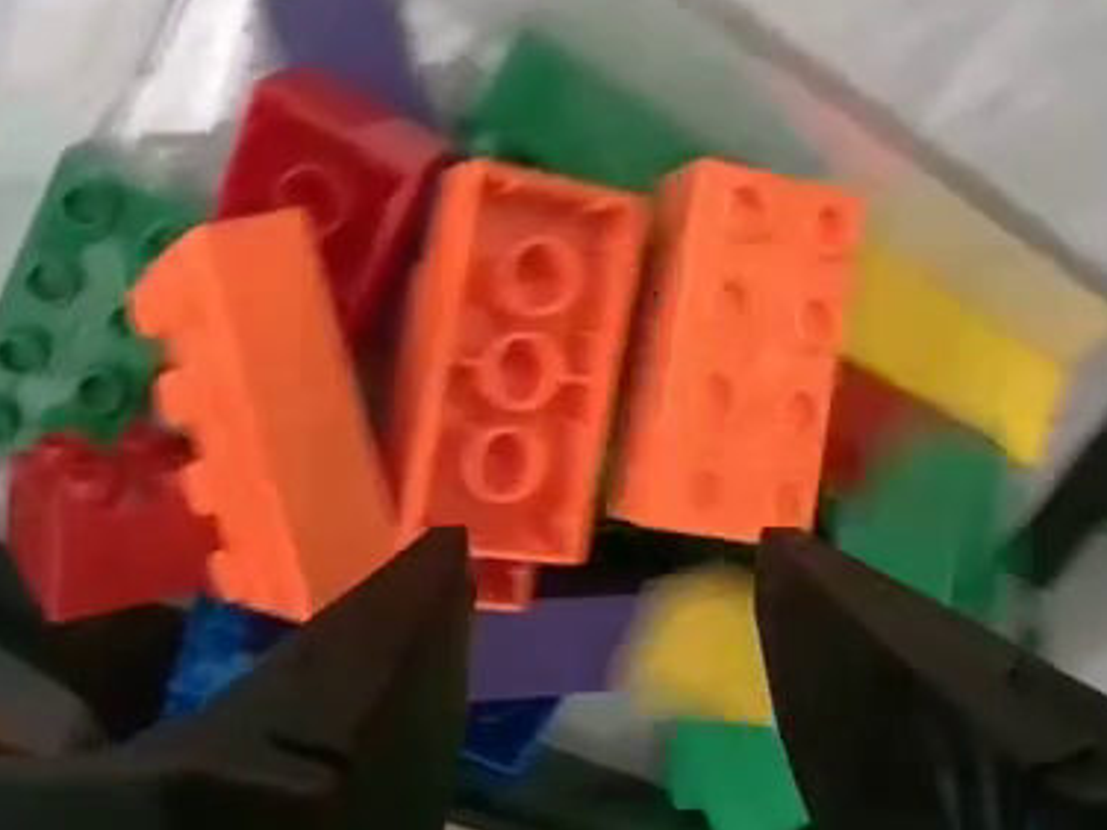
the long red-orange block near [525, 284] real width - 0.038 m
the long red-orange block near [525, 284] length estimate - 0.064 m
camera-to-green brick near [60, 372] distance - 0.184 m
